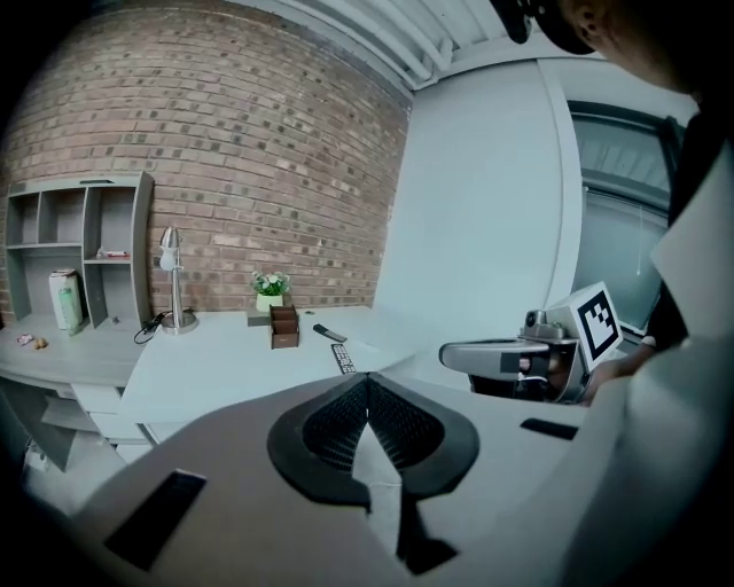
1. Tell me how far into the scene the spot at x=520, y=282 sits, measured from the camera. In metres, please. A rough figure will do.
~0.66 m.
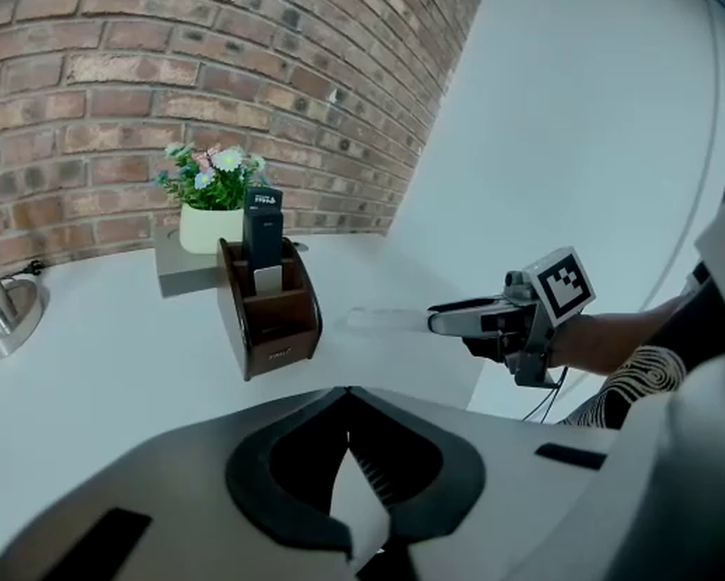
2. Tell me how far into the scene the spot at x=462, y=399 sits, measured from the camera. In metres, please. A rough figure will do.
~0.34 m.
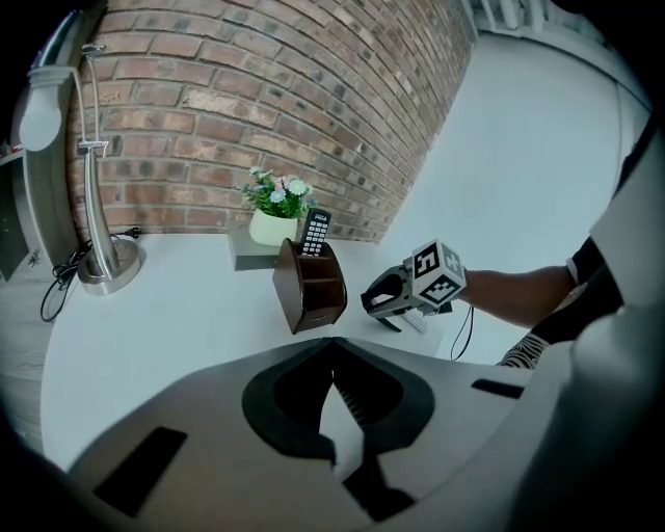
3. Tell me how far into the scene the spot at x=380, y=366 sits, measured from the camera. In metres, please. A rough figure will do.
~0.06 m.
